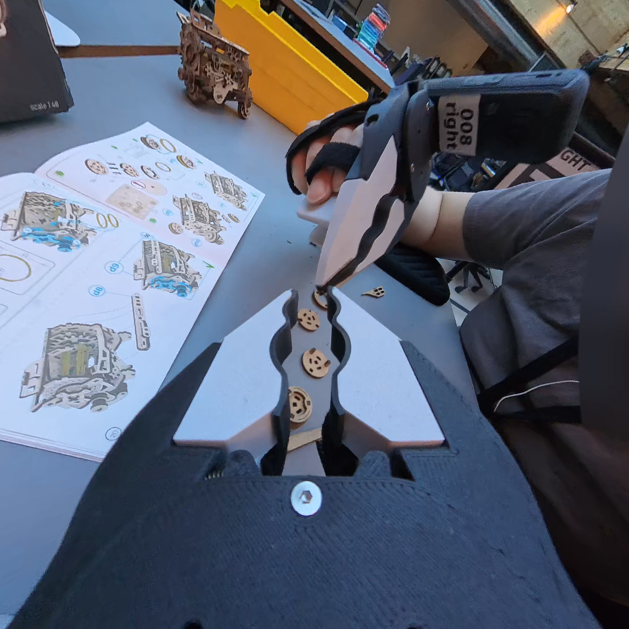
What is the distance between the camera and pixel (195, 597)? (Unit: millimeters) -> Roughly 40 mm.
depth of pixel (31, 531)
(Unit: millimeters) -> Pixel (31, 531) sits about 105 mm away.
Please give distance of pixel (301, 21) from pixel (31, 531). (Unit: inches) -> Close to 77.9 in.
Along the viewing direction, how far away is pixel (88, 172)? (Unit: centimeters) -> Somewhere near 20.7 cm.
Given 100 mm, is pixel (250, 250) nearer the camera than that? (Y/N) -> N
